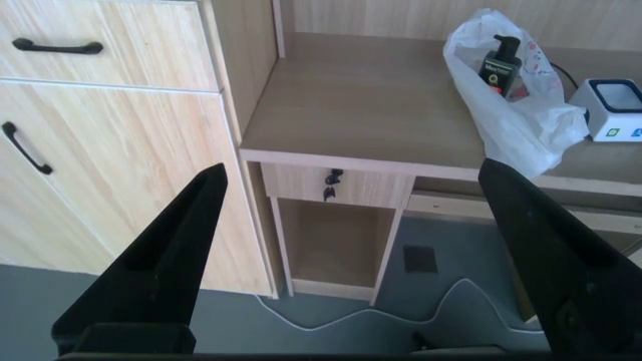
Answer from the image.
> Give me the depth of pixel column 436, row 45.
754 mm
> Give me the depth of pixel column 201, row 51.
417 mm
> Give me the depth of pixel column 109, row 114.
502 mm
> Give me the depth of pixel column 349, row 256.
973 mm
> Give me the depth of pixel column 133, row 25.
401 mm
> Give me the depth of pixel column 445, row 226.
1131 mm
